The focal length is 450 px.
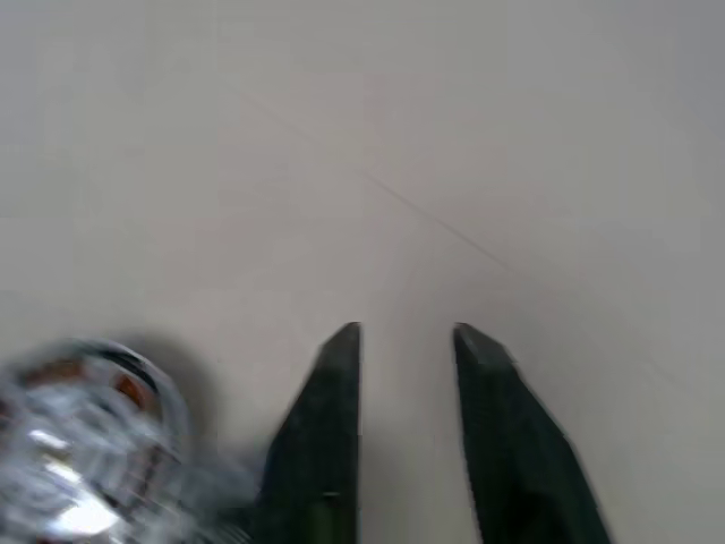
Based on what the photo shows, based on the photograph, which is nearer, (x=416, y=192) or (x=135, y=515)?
(x=135, y=515)

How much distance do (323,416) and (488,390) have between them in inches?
1.11

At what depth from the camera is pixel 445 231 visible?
0.228 metres

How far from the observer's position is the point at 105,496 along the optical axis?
0.159m

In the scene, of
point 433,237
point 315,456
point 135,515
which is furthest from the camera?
point 433,237

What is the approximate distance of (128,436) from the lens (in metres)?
0.167

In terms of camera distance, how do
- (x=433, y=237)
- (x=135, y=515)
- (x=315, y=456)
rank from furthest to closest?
(x=433, y=237), (x=135, y=515), (x=315, y=456)

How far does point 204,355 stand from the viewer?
187mm

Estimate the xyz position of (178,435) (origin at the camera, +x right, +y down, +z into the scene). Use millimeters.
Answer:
(-68, 63, 170)

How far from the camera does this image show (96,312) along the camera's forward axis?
0.193 metres

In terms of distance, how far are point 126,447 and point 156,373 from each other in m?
0.031

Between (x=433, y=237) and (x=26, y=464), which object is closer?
(x=26, y=464)

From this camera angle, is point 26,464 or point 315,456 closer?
point 315,456

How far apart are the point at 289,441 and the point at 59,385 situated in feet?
0.493

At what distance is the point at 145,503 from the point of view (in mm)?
159

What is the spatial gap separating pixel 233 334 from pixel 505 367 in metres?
0.140

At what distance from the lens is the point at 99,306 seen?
0.195 meters

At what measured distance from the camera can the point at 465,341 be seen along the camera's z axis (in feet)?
0.290

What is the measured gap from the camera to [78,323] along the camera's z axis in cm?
19.1

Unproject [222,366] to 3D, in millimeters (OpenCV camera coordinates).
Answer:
(-55, 39, 184)

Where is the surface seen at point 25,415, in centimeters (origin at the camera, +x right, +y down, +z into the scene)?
(-12.6, 5.5, 16.8)

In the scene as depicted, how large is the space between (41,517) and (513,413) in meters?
0.175
